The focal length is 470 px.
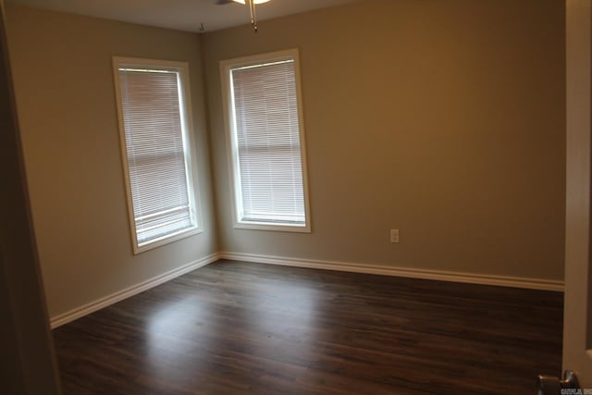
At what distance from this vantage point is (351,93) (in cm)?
425

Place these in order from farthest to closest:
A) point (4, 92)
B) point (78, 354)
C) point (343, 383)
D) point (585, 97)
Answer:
point (78, 354) → point (343, 383) → point (585, 97) → point (4, 92)

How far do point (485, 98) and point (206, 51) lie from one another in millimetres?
2842

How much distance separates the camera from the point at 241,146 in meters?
5.00

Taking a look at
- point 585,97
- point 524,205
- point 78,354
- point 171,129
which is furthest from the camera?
point 171,129

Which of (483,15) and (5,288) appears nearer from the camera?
(5,288)

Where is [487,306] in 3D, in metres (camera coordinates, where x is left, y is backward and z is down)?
(-1.43, -3.51, 0.82)

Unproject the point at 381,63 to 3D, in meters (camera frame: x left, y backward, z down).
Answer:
(-0.74, -4.07, -1.17)

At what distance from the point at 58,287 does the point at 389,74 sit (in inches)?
127

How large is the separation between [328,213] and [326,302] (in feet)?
3.46

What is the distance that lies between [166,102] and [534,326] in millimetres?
3693

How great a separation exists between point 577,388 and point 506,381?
213cm

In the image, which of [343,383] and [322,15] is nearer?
[343,383]

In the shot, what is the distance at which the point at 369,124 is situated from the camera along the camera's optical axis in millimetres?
4211

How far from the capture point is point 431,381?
8.43ft

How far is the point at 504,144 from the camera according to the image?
3.72 m

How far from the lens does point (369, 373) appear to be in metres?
2.70

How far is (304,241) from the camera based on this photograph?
4773 millimetres

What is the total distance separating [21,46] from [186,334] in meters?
2.39

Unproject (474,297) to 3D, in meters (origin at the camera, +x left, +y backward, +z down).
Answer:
(-1.41, -3.70, 0.79)

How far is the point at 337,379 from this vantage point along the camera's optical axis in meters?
2.65

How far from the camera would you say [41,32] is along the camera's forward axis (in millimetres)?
3502

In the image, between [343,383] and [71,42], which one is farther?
[71,42]
